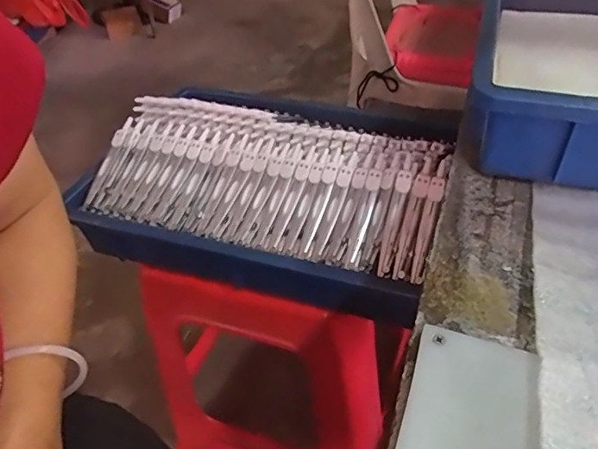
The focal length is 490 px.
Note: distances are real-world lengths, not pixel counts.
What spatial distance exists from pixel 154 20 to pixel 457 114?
6.736 ft

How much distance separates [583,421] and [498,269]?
0.348ft

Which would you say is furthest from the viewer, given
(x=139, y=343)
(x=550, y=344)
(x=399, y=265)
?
(x=139, y=343)

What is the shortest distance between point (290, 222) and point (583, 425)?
0.330 meters

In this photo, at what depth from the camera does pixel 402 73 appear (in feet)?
3.390

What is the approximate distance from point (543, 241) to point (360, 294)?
17.4cm

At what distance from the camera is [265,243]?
49.9cm

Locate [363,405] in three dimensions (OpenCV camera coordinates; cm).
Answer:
(7.9, 22.1, 59.8)

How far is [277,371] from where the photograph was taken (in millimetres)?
974

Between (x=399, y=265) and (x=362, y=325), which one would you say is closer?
(x=399, y=265)

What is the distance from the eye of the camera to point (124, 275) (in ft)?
3.218

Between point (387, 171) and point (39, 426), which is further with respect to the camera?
point (387, 171)

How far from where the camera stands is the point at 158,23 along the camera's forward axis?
2.521m

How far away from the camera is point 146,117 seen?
616mm

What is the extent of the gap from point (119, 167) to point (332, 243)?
0.268 meters

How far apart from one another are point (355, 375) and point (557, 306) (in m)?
0.330

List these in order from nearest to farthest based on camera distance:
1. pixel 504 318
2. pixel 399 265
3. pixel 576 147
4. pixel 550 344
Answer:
1. pixel 550 344
2. pixel 504 318
3. pixel 576 147
4. pixel 399 265

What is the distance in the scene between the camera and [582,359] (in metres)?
0.239

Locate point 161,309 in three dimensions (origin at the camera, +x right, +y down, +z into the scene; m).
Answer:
(-0.164, 0.102, 0.600)

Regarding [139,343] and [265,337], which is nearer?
[265,337]

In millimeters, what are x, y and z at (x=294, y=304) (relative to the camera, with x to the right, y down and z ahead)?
(-4, 83, 513)

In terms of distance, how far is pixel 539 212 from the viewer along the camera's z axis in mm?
334

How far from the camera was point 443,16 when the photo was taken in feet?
3.590
